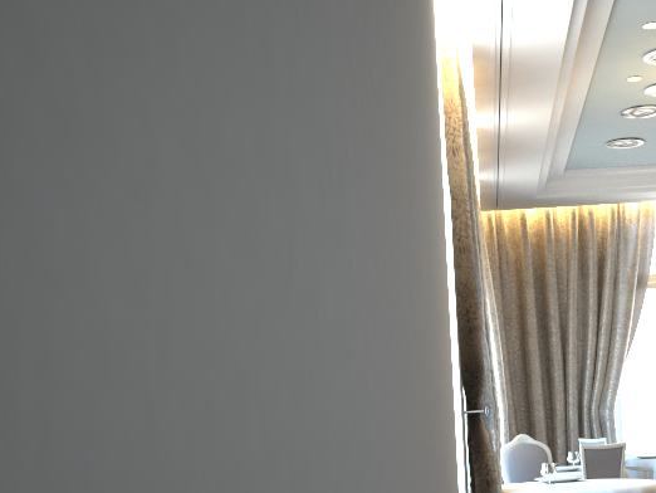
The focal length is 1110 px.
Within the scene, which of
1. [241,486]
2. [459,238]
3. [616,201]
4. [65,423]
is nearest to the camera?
[65,423]

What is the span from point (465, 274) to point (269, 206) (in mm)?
6977

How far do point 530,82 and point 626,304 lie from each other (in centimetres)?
574

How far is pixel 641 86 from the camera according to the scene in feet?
32.8

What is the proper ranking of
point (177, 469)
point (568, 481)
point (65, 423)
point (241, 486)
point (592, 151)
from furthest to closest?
point (592, 151), point (568, 481), point (241, 486), point (177, 469), point (65, 423)

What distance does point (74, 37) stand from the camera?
0.62 m

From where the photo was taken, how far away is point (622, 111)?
35.5 feet

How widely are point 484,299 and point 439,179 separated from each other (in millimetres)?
2429

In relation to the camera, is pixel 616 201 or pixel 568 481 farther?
pixel 616 201

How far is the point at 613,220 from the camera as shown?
1415 centimetres

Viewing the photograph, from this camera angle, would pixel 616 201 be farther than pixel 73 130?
Yes

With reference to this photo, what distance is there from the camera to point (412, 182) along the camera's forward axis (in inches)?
142

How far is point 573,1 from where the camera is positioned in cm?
733

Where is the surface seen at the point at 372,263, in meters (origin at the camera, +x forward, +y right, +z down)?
(2.16, 0.09, 0.03)

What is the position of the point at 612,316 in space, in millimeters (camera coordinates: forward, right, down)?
(14149, 3682, 900)

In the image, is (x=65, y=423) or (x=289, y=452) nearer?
(x=65, y=423)

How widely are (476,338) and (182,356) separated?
7462mm

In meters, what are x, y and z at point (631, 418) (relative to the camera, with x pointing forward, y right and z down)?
(20.33, 5.67, 3.21)

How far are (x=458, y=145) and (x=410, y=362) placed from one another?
5061 mm

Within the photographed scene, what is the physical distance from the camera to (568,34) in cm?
799

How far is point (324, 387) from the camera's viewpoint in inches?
56.9

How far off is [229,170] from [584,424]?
1337 centimetres

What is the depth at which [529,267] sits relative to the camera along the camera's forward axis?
14.2m
